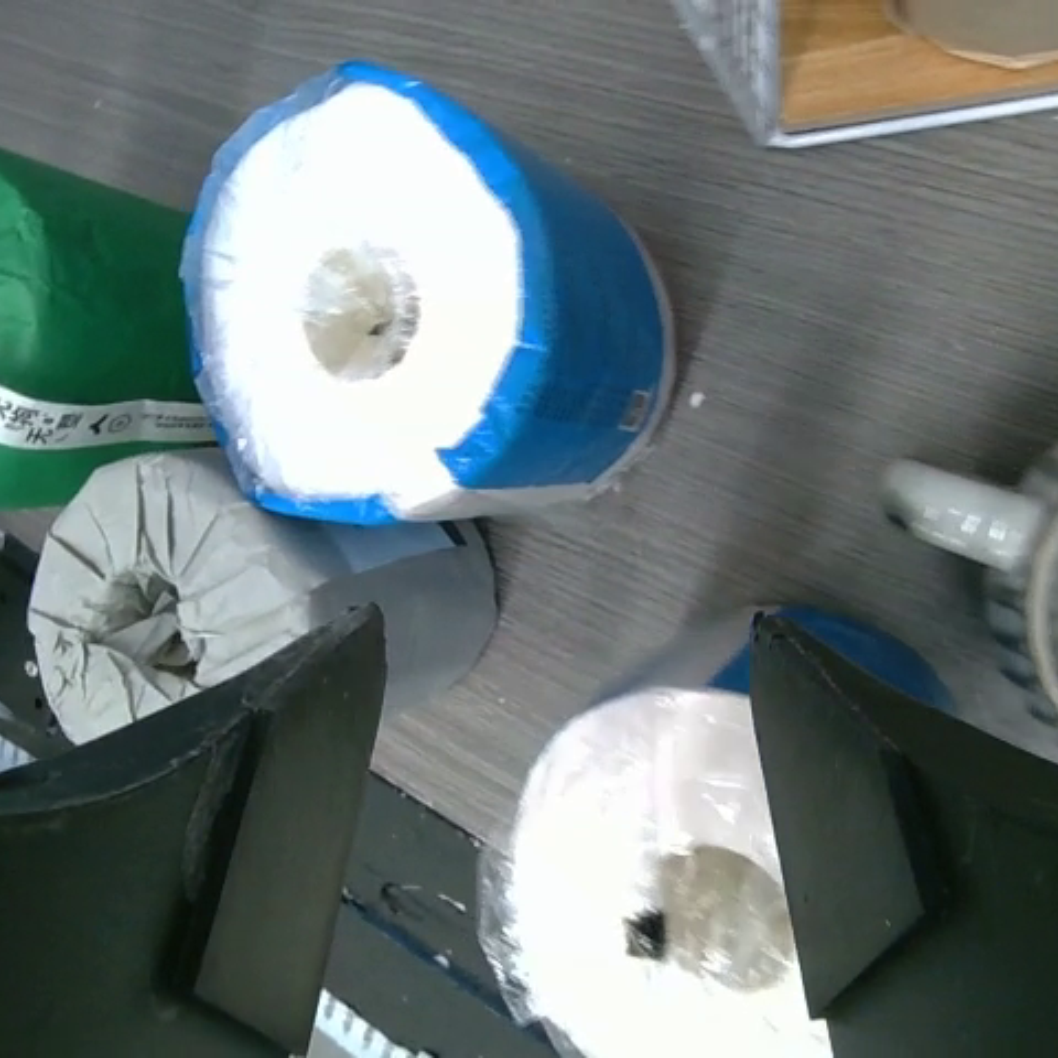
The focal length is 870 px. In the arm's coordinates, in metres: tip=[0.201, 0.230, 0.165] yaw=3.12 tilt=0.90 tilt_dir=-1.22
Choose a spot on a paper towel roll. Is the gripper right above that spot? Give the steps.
Paper towel roll: pixel (633, 904)
Spot straight below the gripper: (758, 561)
Offset right in the image ≈ -0.003 m
Offset up in the image ≈ -0.068 m
Image right, in the arm's axes = (cos(yaw), sin(yaw)) = (cos(3.12), sin(3.12)) = (-1.000, 0.022)
Image up, in the arm's axes = (-sin(yaw), cos(yaw)) = (-0.022, -1.000)
Move = offset right × image right + offset up × image up = -0.003 × (-1.000, 0.022) + (-0.068) × (-0.022, -1.000) = (0.004, 0.068) m
New position = tip + move = (0.201, 0.230) + (0.004, 0.068) = (0.205, 0.298) m
Length of the move = √(0.004² + 0.068²) = 0.068 m
Lined up (within 0.02 m)? 0.068 ≥ 0.02, so no
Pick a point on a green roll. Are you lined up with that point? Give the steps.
Green roll: pixel (27, 318)
Spot straight below the gripper: (758, 561)
Offset right in the image ≈ -0.195 m
Offset up in the image ≈ 0.074 m
Image right, in the arm's axes = (cos(yaw), sin(yaw)) = (cos(3.12), sin(3.12)) = (-1.000, 0.022)
Image up, in the arm's axes = (-sin(yaw), cos(yaw)) = (-0.022, -1.000)
Move = offset right × image right + offset up × image up = -0.195 × (-1.000, 0.022) + 0.074 × (-0.022, -1.000) = (0.193, -0.078) m
New position = tip + move = (0.201, 0.230) + (0.193, -0.078) = (0.394, 0.152) m
Length of the move = √(0.193² + (-0.078)²) = 0.208 m
Lined up (within 0.02 m)? 0.208 ≥ 0.02, so no
